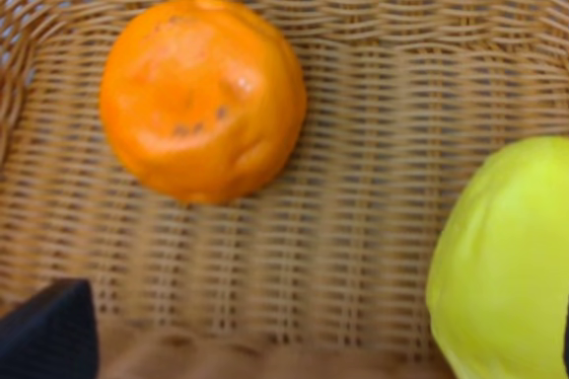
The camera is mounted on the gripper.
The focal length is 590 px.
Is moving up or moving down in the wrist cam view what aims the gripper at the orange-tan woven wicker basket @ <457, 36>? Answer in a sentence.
To point right at the orange-tan woven wicker basket @ <457, 36>, the image-frame shift for the gripper is up.
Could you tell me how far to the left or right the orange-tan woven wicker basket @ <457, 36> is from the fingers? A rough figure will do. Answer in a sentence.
The TCP must translate sideways to align with the orange-tan woven wicker basket @ <457, 36>, by 56 mm right.
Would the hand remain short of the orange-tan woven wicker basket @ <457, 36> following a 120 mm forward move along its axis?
Yes
